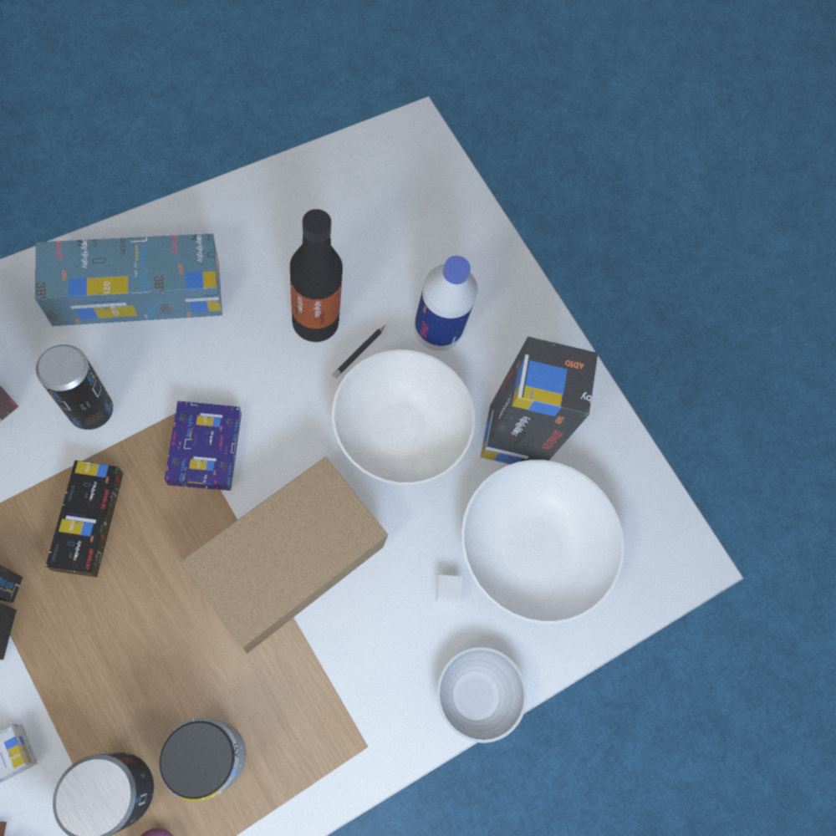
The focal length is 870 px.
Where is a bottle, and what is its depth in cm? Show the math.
Position in the image: (316, 280)
Edges: (290, 275), (342, 275)
Size in the image = 342 - 290 = 52 px
True size ≈ 5.8 cm
Depth = focal length × true size / size in the image = 870 × 5.8 / 52 = 97.0 cm
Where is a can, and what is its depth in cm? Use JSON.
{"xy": [103, 794], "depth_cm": 80.1}
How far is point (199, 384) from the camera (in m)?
1.06
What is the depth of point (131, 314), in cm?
106.4
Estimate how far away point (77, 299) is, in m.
1.01
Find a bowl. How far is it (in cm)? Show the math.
Position in the image: (403, 417)
Edges: (332, 417), (474, 417)
Size in the image = 474 - 332 = 142 px
True size ≈ 16.9 cm
Depth = focal length × true size / size in the image = 870 × 16.9 / 142 = 103.5 cm
